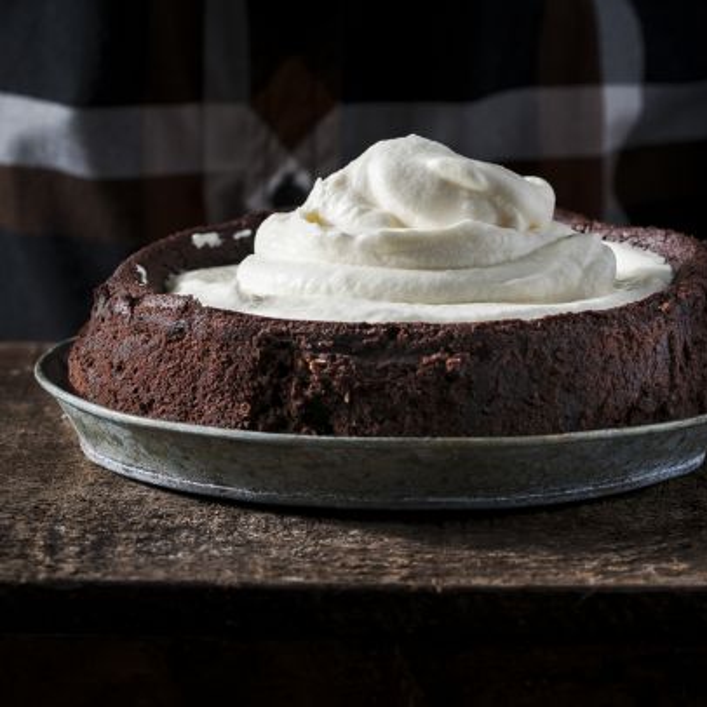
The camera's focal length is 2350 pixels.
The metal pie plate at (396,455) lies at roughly 77.3 centimeters from the camera.
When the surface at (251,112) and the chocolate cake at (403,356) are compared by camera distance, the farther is the surface at (251,112).
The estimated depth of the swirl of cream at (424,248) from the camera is 81.8 centimeters.
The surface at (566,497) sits 80.9 centimeters from the camera.
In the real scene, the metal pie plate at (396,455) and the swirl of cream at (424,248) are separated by 8.4 centimeters, point to point.
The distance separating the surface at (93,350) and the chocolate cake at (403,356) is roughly 12.9 centimeters.
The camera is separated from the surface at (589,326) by 80.3 centimeters.
